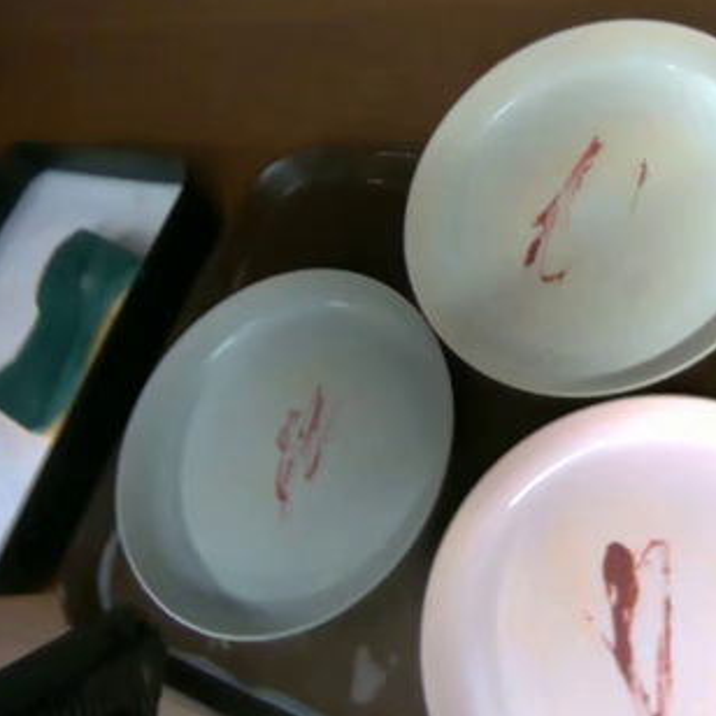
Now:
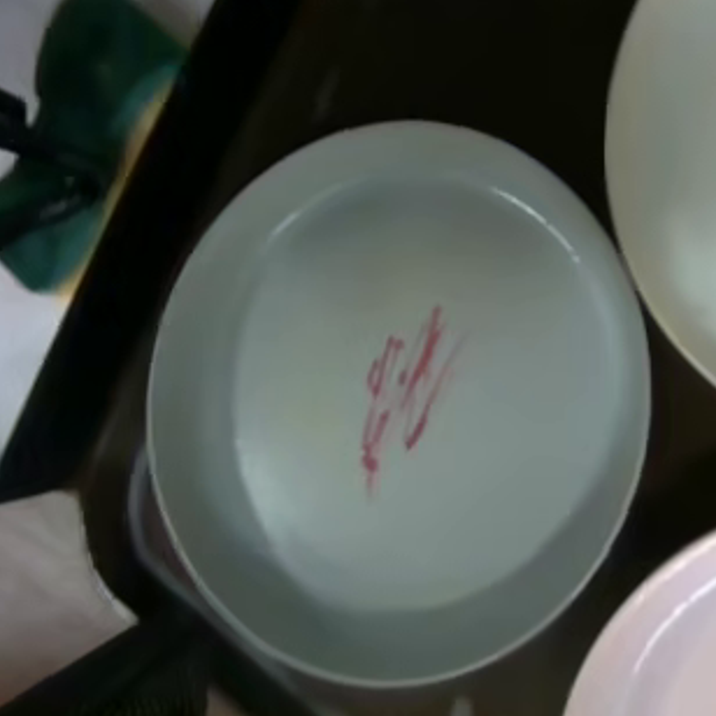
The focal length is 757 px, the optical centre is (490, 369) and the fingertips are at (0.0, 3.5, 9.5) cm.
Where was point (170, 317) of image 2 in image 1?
[134, 423]
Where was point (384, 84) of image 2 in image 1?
[279, 258]
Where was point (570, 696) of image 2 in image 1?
[427, 588]
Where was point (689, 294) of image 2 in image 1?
[475, 334]
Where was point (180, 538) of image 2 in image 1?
[146, 582]
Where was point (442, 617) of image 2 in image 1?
[341, 588]
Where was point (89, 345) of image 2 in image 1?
[68, 466]
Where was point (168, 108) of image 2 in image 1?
[133, 290]
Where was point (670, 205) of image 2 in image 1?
[453, 286]
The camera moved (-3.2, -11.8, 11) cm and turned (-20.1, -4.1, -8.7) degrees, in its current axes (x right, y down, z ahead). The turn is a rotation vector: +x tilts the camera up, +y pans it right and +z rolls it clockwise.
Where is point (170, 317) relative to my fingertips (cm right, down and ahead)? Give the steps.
In image 1: (134, 423)
Lens distortion: small
Corrected for the turn = (134, 423) rotated by (20.1, 4.1, 8.7) degrees = (199, 102)
Disparity in y = 102 - 317 = -215 px
Pixels from centre = 102 - 369 = -267 px
Depth = (focal length × move down - pixels from centre × move ahead) / disparity = (757 × (-11.8) - (-267) × 11) / (-215) = (-8932.6 - (-2937)) / (-215) = -5995.6 / (-215) = 27.9 cm
Right of the camera = (x - centre x) × depth / focal length = (170 - 490) × 27.9 / 757 = -11.8 cm
Down from the camera = (y - centre y) × depth / focal length = (317 - 369) × 27.9 / 757 = -1.9 cm
From the fingertips = (right, down, depth) - fingertips = (-11.8, -1.9, 27.9) - (0.0, 3.5, 9.5) = (-11.8, -5.4, 18.4) cm
Is that point where the fingertips would close? no
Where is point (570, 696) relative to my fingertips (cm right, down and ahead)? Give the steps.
In image 1: (427, 588)
Lens distortion: small
Corrected for the turn = (427, 588) rotated by (20.1, 4.1, 8.7) degrees = (472, 310)
Disparity in y = 310 - 696 = -386 px
Pixels from centre = 310 - 369 = -59 px
Depth = (focal length × move down - pixels from centre × move ahead) / disparity = (757 × (-11.8) - (-59) × 11) / (-386) = (-8932.6 - (-649)) / (-386) = -8283.6 / (-386) = 21.5 cm
Right of the camera = (x - centre x) × depth / focal length = (570 - 490) × 21.5 / 757 = 2.3 cm
Down from the camera = (y - centre y) × depth / focal length = (696 - 369) × 21.5 / 757 = 9.3 cm
From the fingertips = (right, down, depth) - fingertips = (2.3, 9.3, 21.5) - (0.0, 3.5, 9.5) = (2.3, 5.8, 12.0) cm
Is that point where the fingertips would close? no
